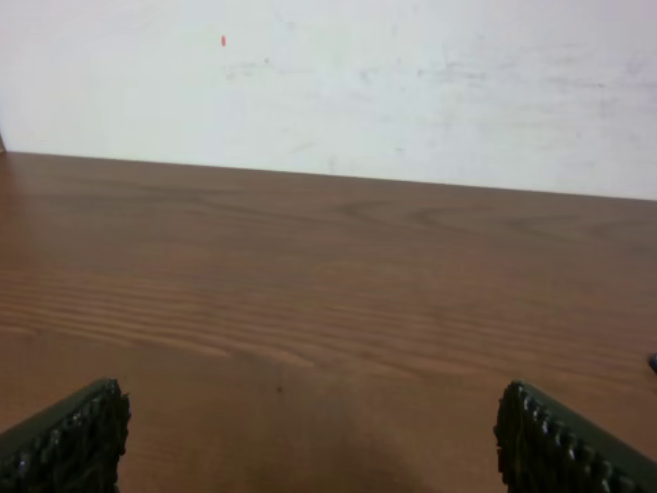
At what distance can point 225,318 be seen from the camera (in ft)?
1.173

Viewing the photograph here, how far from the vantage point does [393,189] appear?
1.909ft

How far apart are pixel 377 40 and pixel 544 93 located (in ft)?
0.692

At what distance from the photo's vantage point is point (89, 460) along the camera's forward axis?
0.266 feet

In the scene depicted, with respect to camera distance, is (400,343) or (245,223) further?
(245,223)

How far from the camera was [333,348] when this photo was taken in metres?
0.335

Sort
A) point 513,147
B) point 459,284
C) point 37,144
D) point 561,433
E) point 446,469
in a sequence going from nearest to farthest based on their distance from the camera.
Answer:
point 561,433 → point 446,469 → point 459,284 → point 513,147 → point 37,144

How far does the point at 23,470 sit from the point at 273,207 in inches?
18.50

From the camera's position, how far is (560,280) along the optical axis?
0.427m

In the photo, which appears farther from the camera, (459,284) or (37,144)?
(37,144)

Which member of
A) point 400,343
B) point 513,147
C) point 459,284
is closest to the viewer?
point 400,343

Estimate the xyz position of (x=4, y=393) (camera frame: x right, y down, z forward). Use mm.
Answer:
(-213, 97, 283)

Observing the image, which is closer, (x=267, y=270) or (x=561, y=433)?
(x=561, y=433)

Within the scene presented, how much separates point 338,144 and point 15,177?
427 millimetres

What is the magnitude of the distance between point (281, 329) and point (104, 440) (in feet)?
0.873

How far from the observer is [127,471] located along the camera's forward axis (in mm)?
244

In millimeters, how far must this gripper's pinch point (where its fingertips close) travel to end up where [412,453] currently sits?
198

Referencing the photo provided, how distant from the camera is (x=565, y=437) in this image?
0.237 ft

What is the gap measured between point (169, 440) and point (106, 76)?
502mm

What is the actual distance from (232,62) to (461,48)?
0.912 ft

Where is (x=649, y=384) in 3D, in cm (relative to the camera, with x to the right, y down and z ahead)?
(22.8, 9.8, 31.9)

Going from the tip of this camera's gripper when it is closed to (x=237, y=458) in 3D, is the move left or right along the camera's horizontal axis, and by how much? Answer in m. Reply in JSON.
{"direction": "left", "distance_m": 0.049}

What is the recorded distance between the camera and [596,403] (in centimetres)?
30.3

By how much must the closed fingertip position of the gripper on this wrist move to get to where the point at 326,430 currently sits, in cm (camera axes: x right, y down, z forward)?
(0.2, 8.0, 17.9)

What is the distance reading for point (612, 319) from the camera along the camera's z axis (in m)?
0.379

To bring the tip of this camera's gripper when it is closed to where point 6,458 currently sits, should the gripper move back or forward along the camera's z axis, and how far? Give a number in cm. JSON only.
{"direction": "back", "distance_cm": 3.6}

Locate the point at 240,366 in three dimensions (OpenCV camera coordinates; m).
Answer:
(-0.063, 0.085, 0.314)
